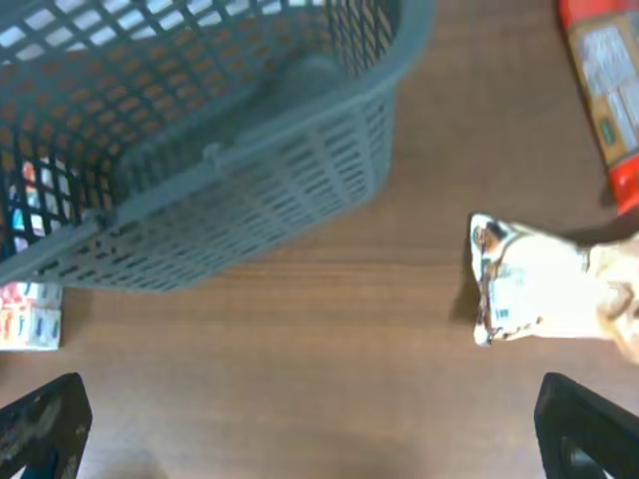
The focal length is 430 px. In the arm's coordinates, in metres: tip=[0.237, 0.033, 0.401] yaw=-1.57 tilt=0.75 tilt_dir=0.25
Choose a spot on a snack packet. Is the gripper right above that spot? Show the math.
Snack packet: at (621, 292)
Where the gripper would land: (401, 375)
Gap right in the picture ~ 0.215 m
Gap up in the picture ~ 0.079 m
Picture right, in the arm's axes = (cos(yaw), sin(yaw)) = (cos(-1.57), sin(-1.57)) = (0.001, -1.000)
Picture up, in the arm's axes = (-sin(yaw), cos(yaw)) = (1.000, 0.001)
Move = gap right * picture right + gap up * picture up = 0.215 * (0.001, -1.000) + 0.079 * (1.000, 0.001) = (0.079, -0.215) m
Target = tip + move = (0.237, 0.033) + (0.079, -0.215) = (0.316, -0.182) m
Length of the move = sqrt(0.079**2 + (-0.215)**2) = 0.229 m
Lined up (within 0.02 m)? 0.229 >= 0.02, so no
